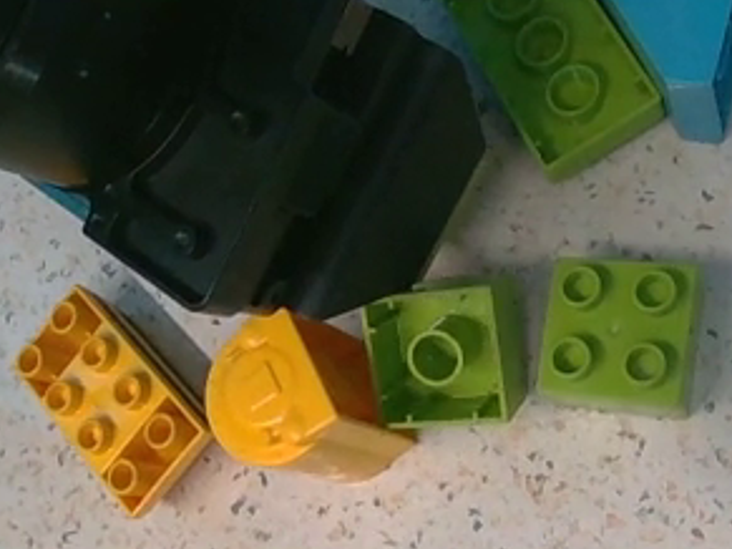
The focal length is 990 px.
From the camera's view, a person staring at the lime-green brick seen at (441, 341) hears 'look at the green lego seen at (574, 89)'. Which way do they turn, left or right?
=> right
Would tapping the green lego seen at (574, 89) from the right move it closer to the middle of the image?
=> yes
